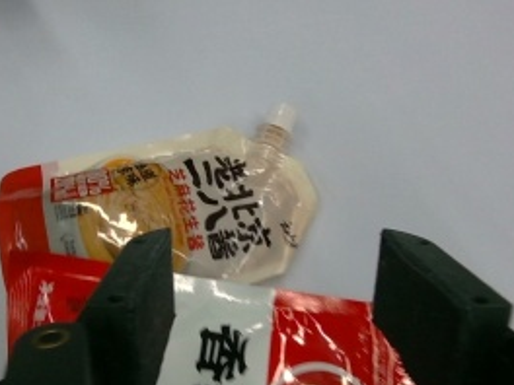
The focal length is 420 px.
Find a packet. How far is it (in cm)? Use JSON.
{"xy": [213, 185], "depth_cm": 22.8}
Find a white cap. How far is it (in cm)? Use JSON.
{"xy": [283, 113], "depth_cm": 24.3}
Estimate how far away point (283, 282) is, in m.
0.222
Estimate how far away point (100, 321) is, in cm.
6.9
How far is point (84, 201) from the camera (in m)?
0.204
